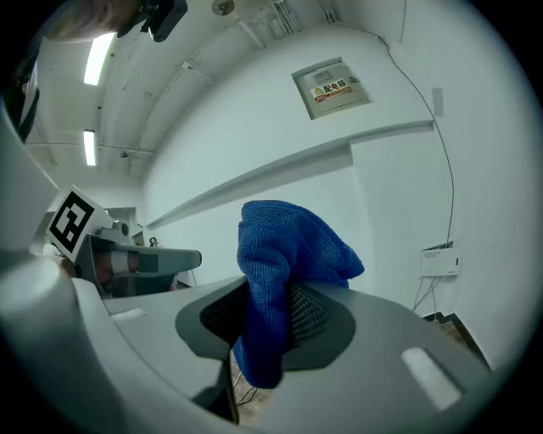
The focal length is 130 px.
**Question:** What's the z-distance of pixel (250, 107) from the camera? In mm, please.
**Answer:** 951 mm

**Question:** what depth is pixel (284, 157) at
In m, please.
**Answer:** 0.862 m

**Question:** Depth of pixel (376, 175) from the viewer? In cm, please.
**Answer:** 65.6 cm

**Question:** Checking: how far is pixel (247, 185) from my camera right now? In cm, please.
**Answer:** 123.4 cm

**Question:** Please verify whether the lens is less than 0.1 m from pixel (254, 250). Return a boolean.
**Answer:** true

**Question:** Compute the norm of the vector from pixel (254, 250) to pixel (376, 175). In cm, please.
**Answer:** 92.2 cm

